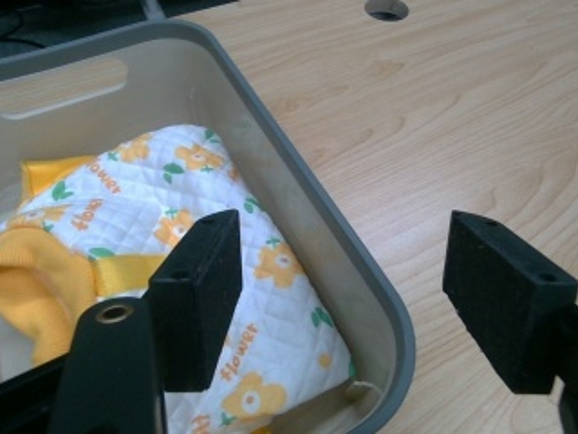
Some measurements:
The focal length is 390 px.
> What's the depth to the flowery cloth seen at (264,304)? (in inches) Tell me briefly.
About 8.3 inches from the camera.
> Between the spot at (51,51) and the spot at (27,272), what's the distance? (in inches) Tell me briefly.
Best guess: 5.2 inches.
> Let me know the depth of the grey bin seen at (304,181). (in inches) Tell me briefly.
Maybe 7.5 inches.
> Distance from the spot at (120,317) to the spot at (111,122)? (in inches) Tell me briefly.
10.0 inches or so.
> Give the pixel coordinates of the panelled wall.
No panelled wall in view, so I can't say.
